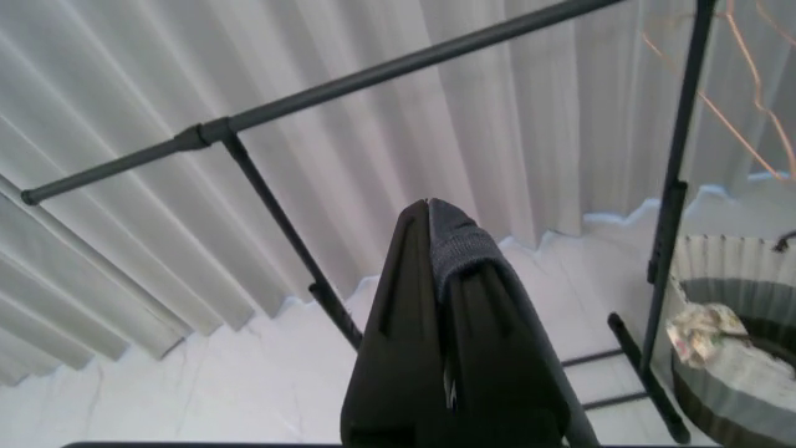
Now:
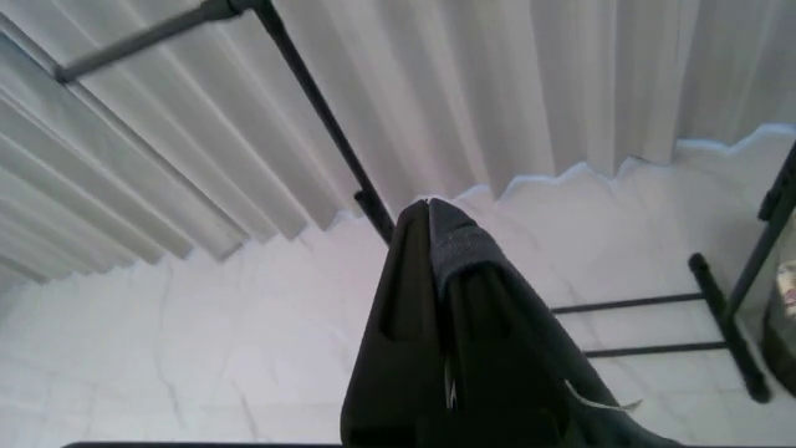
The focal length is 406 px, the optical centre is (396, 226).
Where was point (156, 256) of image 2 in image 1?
[84, 360]
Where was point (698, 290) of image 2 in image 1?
[618, 345]
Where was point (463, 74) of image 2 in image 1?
[398, 168]
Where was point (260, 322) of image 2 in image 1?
[206, 422]
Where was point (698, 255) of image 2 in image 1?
[614, 314]
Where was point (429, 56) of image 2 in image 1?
[367, 154]
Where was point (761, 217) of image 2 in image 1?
[649, 280]
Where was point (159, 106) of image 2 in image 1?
[105, 206]
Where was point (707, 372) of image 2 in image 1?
[636, 421]
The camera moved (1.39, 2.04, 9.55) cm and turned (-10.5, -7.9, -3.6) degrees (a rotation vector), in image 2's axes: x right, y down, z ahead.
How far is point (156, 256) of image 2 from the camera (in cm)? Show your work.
Match in image 1: (84, 360)
Lens distortion: small
With the camera's turn undone = (84, 360) rotated by (10.5, 7.9, 3.6) degrees = (169, 258)
Shift in x = 169 - 156 = 13 px
Pixels from centre = 169 - 396 = -227 px
Depth = (focal length · move right - pixels from centre · move ahead) / shift = (406 · 1.39 - (-227) · 9.55) / 13 = (564.34 - (-2167.85)) / 13 = 2732.19 / 13 = 210.2 cm
